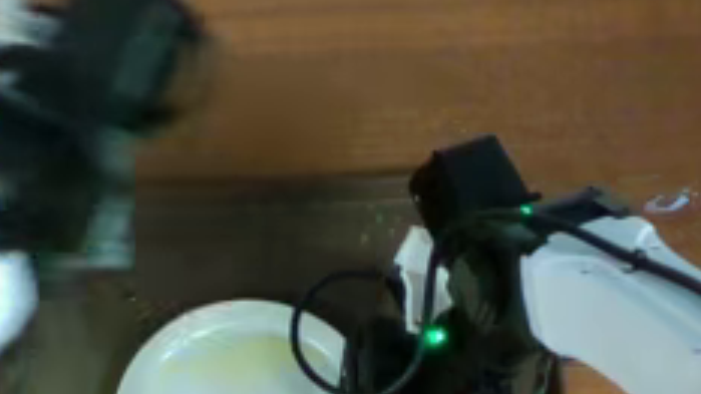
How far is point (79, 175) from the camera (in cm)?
49.2
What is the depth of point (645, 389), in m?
0.602
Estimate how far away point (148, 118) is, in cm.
57.6
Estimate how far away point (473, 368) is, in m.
0.791
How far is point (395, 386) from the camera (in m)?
0.826
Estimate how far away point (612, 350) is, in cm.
62.2
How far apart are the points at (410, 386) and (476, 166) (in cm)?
14.2
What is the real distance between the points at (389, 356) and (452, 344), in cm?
4.9
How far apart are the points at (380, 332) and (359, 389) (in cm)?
3.7
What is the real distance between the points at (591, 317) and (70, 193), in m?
0.268
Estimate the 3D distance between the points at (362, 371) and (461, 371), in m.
0.073
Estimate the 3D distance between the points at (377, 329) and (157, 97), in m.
0.309
